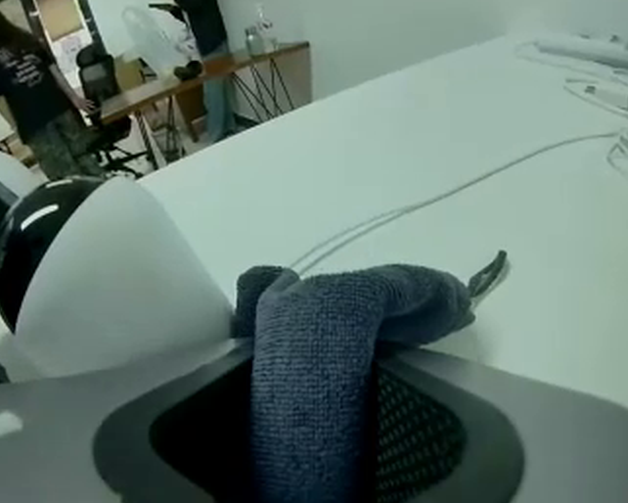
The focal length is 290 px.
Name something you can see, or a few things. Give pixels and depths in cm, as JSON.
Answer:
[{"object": "cloth", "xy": [321, 390], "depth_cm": 8.1}]

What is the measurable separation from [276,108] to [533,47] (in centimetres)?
161.2

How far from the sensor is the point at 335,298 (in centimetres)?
9.0

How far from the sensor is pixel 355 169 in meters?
0.252

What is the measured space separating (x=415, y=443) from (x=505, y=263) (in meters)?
0.122

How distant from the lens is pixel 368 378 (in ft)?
0.282

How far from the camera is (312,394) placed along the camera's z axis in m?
0.081

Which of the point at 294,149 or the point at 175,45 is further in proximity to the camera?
the point at 175,45

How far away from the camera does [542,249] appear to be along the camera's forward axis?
151 mm

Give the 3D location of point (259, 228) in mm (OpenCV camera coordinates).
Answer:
(-42, -17, 223)

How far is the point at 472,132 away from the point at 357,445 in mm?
284

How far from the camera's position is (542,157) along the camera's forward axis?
0.205 metres

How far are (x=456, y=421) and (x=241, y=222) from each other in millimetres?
205

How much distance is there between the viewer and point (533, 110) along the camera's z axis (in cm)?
26.3

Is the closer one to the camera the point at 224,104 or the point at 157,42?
the point at 157,42

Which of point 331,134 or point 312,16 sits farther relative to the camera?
point 312,16

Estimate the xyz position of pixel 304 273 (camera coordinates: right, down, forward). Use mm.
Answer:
(-6, 13, 182)

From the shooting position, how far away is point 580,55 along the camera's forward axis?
37.8 centimetres
